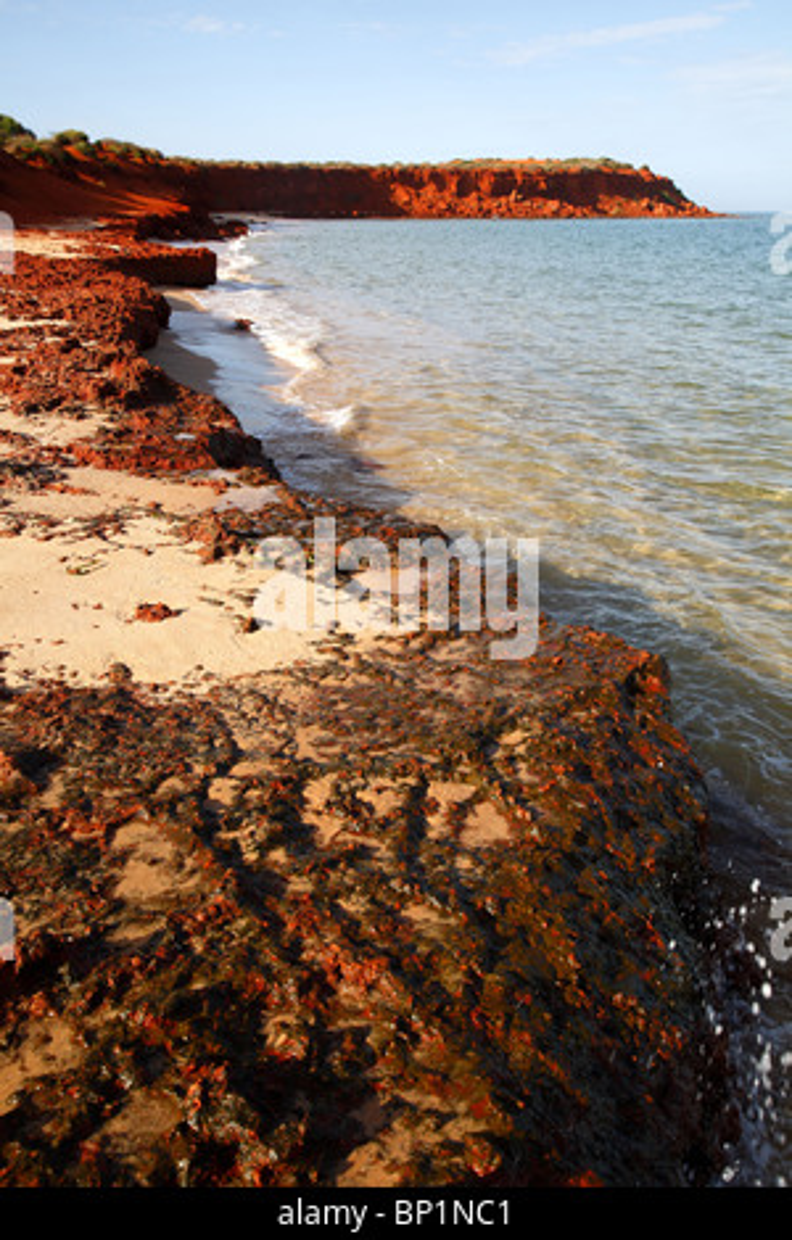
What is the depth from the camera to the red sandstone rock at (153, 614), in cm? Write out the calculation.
Edges: (133, 613), (181, 612)
True size parallel to the image plane ≈ 22.2 cm
Size in the image = √((181 − 133)² + (613 − 612)²) = 48 px
Focal length ≈ 800 px
Depth = focal length × true size ÷ size in the image = 800 × 22.2 ÷ 48 = 370.0 cm
